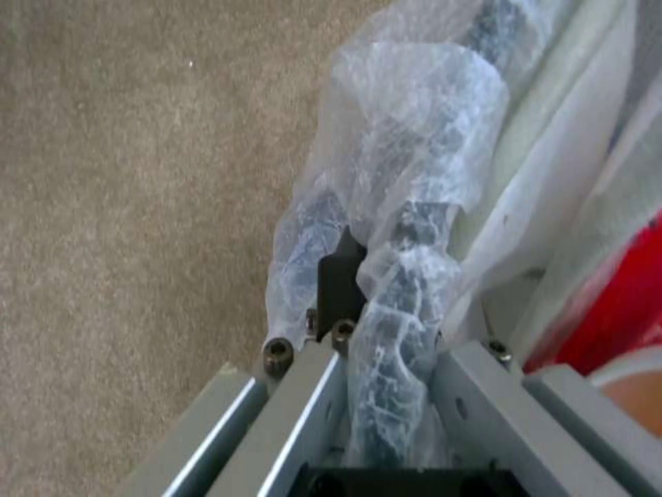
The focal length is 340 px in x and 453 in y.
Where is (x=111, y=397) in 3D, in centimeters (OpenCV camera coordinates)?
(-21.7, 11.1, 33.0)

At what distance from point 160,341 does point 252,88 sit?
23.5 centimetres

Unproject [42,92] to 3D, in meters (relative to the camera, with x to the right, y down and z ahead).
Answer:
(-0.332, -0.135, 0.385)

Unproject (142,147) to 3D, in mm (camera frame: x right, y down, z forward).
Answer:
(-212, -86, 379)

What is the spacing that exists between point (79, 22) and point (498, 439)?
1.741 ft

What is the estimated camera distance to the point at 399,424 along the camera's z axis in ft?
0.299

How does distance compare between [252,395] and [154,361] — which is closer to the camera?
[252,395]

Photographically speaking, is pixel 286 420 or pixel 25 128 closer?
pixel 286 420

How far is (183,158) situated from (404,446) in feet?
1.186

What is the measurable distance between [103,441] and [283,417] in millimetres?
343

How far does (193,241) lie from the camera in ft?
1.187

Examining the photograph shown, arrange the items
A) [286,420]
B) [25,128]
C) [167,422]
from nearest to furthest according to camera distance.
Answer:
[286,420] < [167,422] < [25,128]

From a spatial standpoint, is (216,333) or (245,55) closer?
(216,333)

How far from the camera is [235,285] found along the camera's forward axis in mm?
355

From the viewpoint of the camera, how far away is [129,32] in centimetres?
40.5

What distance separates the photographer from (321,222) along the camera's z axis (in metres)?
0.153

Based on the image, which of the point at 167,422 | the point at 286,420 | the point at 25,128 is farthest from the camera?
the point at 25,128

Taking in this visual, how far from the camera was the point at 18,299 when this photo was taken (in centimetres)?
34.3

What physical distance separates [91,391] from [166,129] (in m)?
0.221

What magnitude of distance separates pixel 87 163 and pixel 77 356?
0.158 meters

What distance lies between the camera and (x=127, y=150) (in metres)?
0.377

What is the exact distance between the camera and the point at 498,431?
0.250 ft

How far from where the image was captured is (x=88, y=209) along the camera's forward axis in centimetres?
36.3
